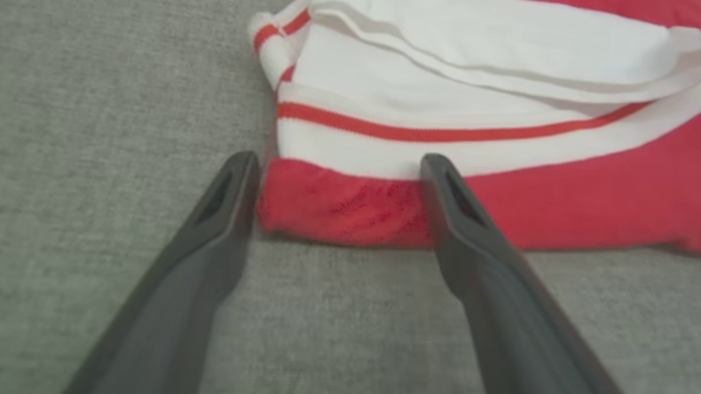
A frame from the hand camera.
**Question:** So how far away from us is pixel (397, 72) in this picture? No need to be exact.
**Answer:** approx. 5 inches

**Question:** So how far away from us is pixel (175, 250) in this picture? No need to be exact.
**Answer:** approx. 3 inches

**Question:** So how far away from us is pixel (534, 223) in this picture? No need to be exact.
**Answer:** approx. 5 inches

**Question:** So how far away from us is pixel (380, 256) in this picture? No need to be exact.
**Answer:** approx. 4 inches

